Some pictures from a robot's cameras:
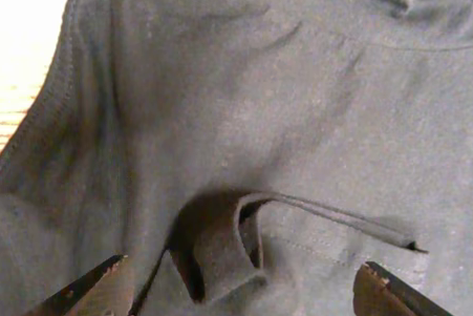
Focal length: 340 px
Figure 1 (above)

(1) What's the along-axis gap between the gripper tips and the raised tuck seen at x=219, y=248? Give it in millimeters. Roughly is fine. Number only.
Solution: 48
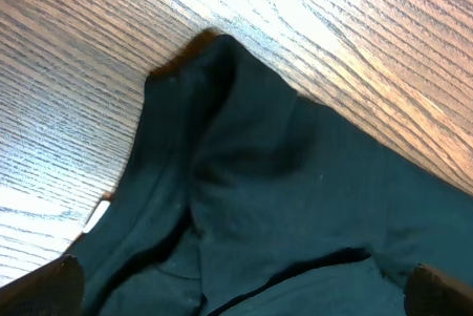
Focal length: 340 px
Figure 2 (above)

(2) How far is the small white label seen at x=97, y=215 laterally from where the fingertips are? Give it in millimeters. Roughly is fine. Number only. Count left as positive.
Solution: 88
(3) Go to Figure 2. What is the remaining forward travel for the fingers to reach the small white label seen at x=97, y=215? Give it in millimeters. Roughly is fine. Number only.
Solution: 93
